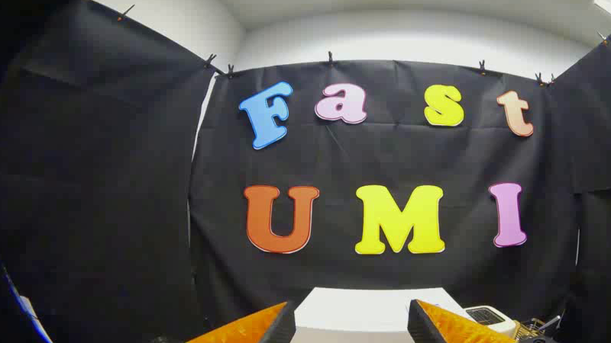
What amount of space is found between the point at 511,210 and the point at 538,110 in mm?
670

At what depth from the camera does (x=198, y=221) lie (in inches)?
38.03

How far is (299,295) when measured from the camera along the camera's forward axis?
83.6cm

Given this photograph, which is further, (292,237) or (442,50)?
(442,50)

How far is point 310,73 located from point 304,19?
1188mm

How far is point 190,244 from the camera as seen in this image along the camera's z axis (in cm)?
94.4

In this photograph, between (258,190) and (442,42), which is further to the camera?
(442,42)

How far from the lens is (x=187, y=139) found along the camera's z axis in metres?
1.00

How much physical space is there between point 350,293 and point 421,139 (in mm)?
719

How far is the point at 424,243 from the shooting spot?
0.78 metres

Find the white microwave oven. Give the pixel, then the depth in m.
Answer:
(362, 338), 0.361 m

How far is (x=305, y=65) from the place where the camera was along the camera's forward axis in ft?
3.76

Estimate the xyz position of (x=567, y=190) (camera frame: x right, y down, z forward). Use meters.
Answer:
(1.146, 0.056, 0.604)

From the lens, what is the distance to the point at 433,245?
764 mm

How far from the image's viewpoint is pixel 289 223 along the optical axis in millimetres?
931

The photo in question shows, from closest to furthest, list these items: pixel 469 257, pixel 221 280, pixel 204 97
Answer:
pixel 469 257 < pixel 221 280 < pixel 204 97

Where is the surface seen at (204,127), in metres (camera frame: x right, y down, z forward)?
(-0.499, -0.246, 1.104)

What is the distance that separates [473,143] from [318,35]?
1.50 meters
